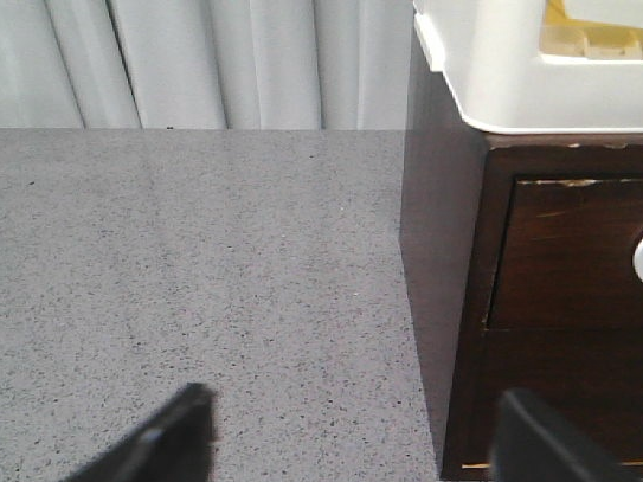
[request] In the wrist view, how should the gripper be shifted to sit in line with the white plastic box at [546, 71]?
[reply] 0.070 meters to the right / 0.061 meters up
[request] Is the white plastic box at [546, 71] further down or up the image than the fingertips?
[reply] Up
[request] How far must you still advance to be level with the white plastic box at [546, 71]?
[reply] About 0.124 meters
